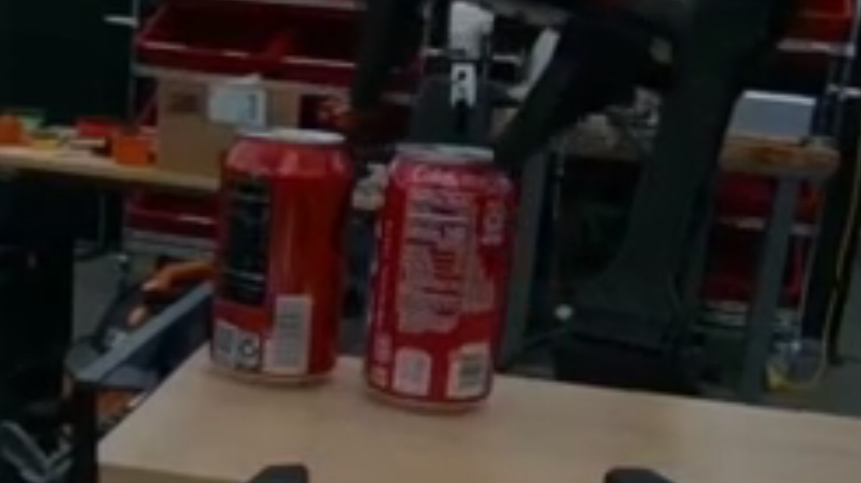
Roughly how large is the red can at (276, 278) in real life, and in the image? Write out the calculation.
Actual size ~ 12.1 cm
Edges: (267, 380), (291, 132)
Apparent size = sqrt((291 - 267)**2 + (380 - 132)**2) = 249 px
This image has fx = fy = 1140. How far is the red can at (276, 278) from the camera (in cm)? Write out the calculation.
Depth = focal length * actual size / apparent size = 1140 * 12.1 / 249 = 55.4 cm
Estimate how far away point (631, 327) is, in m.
0.713
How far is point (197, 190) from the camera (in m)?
2.907
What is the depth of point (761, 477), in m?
0.508
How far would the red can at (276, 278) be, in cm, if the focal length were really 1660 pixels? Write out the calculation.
Depth = focal length * actual size / apparent size = 1660 * 12.1 / 249 = 80.7 cm
